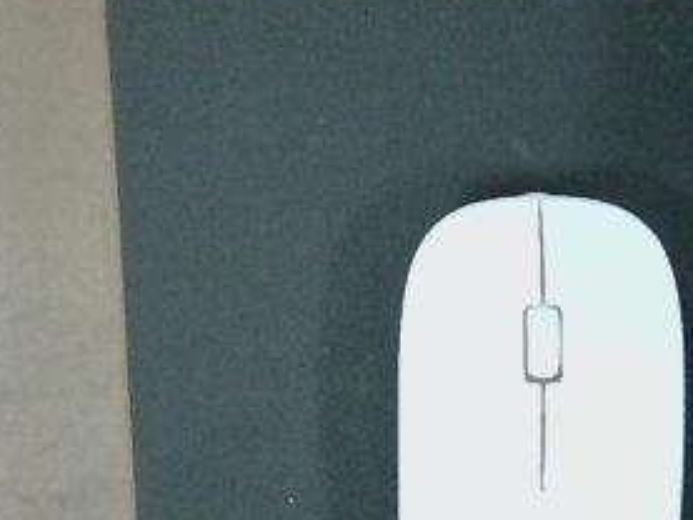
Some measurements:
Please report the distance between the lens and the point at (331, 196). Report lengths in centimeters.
24.3
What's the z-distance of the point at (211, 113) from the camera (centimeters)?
23.9
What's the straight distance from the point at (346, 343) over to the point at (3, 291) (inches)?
2.9
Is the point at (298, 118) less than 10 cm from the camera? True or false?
false
